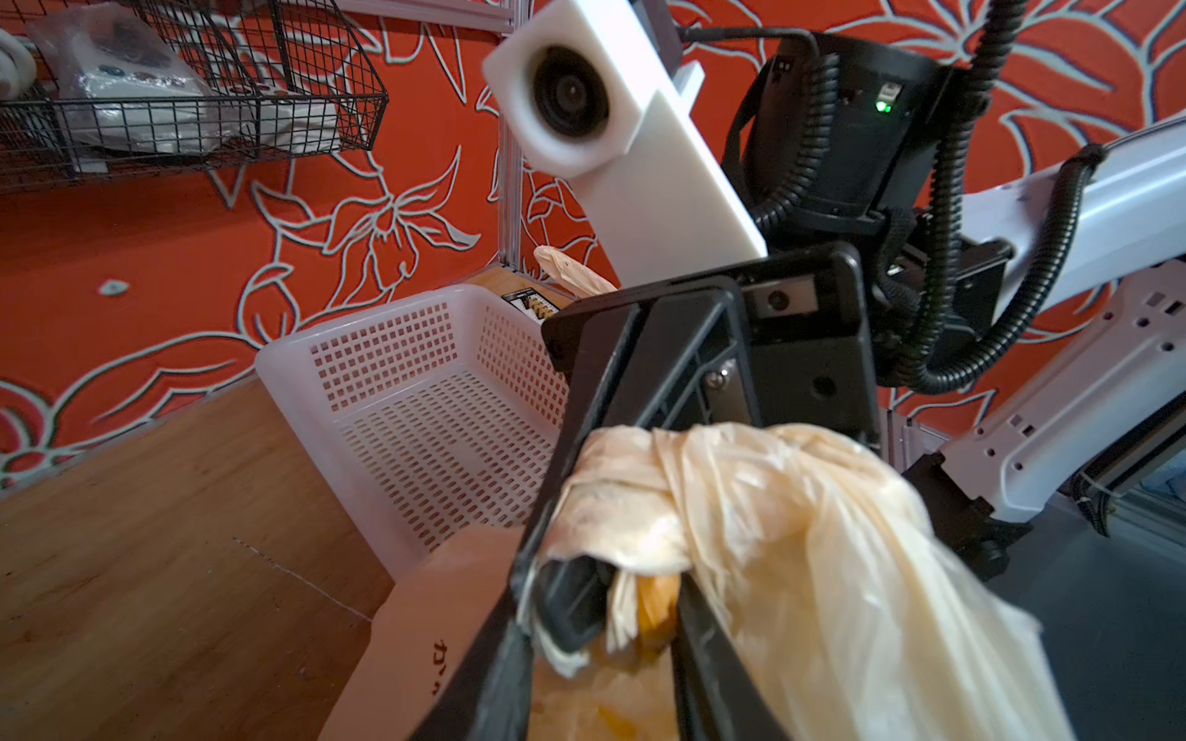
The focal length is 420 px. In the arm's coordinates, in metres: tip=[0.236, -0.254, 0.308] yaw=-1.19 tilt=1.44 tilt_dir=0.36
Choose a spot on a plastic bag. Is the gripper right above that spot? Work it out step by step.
Plastic bag: pixel (879, 644)
Spot straight below the gripper: (600, 593)
Gap right in the picture ≈ 0.043 m
Gap up in the picture ≈ -0.018 m
Picture right, in the arm's axes = (cos(yaw), sin(yaw)) = (cos(-1.19), sin(-1.19)) = (0.372, -0.928)
Picture up, in the arm's axes = (-sin(yaw), cos(yaw)) = (0.928, 0.372)
Move = gap right × picture right + gap up × picture up = 0.043 × (0.372, -0.928) + (-0.018) × (0.928, 0.372) = (-0.001, -0.047) m
Target = tip + move = (0.236, -0.254) + (-0.001, -0.047) = (0.235, -0.301) m
Length of the move = √((-0.001)² + (-0.047)²) = 0.047 m
Lined up (within 0.02 m)? 0.047 ≥ 0.02, so no
